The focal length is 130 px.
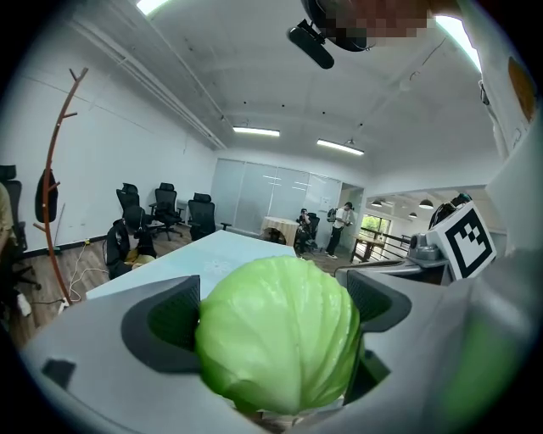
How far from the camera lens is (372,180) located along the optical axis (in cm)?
356.6

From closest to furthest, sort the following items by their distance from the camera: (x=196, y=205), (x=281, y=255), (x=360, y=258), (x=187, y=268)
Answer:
(x=187, y=268) < (x=281, y=255) < (x=196, y=205) < (x=360, y=258)

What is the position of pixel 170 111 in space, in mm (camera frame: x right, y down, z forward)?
(-2100, -2128, 1792)

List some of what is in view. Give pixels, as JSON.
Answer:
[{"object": "round green cabbage", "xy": [279, 335]}]

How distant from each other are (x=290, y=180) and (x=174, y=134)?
323.7 centimetres

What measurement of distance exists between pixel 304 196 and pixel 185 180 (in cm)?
332.2

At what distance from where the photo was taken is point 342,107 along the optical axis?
2206mm

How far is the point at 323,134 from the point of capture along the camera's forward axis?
3.276 meters

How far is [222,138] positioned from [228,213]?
7.985 feet

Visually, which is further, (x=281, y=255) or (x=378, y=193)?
(x=378, y=193)

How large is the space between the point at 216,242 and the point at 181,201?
8.557ft

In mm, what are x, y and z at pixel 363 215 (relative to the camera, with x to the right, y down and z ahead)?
(3024, 47, 3776)

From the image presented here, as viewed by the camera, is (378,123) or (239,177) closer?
(378,123)

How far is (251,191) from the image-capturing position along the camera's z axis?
3851 millimetres

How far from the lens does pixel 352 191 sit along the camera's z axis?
4.128 metres

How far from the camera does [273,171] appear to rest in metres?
3.793

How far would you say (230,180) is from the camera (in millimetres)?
3858

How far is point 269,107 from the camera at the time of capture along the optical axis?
272.5 cm
